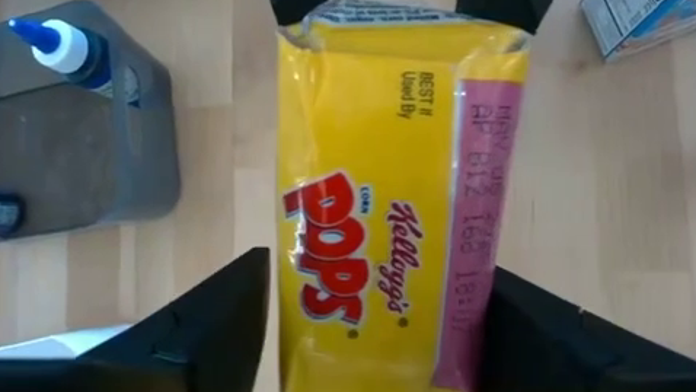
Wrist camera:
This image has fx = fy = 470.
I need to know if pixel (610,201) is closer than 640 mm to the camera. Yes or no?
Yes.
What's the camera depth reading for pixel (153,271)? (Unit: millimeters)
Pixel (153,271) sits about 342 mm away.
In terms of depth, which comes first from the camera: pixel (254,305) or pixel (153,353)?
Closer: pixel (153,353)
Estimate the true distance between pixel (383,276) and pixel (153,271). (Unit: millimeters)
Looks like 306 mm.
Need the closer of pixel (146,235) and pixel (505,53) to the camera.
I'd say pixel (505,53).
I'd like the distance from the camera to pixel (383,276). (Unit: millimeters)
78 mm or so.
